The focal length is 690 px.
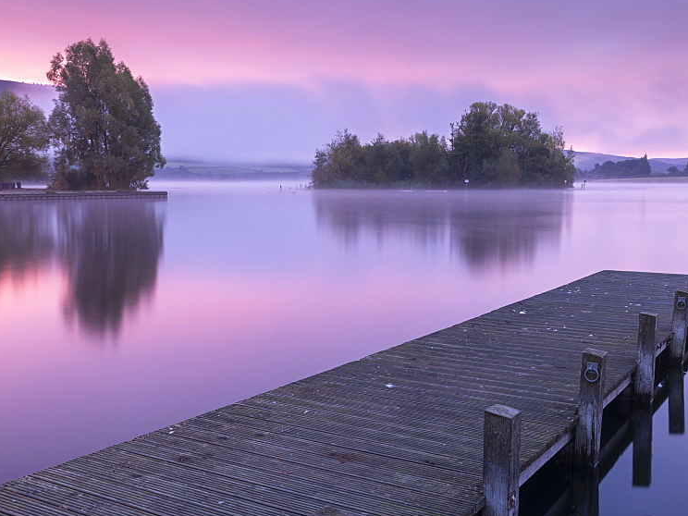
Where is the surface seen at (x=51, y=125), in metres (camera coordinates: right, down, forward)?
(-27.21, -12.33, 65.38)

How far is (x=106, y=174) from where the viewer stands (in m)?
66.4

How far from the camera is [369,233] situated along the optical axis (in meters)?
32.4

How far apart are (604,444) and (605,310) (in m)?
4.24

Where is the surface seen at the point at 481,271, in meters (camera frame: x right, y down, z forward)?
(4.14, 0.41, 20.49)

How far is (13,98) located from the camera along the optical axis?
64296 millimetres

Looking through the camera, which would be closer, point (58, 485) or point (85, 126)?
point (58, 485)

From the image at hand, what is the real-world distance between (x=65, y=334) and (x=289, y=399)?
7114 millimetres

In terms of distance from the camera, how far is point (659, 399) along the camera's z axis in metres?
9.34

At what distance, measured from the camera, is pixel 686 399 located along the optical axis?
946cm

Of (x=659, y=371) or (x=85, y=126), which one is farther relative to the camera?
(x=85, y=126)

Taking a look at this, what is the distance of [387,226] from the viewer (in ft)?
119

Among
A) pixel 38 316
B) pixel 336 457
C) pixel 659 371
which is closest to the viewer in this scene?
pixel 336 457

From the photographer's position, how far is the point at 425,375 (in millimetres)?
7418

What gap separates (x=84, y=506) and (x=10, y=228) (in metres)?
31.5

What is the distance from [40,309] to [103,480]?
34.8 feet

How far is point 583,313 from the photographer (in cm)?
1108

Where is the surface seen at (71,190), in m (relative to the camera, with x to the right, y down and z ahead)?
(-25.75, -6.32, 66.27)

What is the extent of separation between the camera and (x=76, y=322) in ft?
43.2

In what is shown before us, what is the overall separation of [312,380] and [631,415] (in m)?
4.17

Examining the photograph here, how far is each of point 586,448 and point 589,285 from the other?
8.78 m

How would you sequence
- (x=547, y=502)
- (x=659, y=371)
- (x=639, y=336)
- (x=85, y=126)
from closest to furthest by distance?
1. (x=547, y=502)
2. (x=639, y=336)
3. (x=659, y=371)
4. (x=85, y=126)
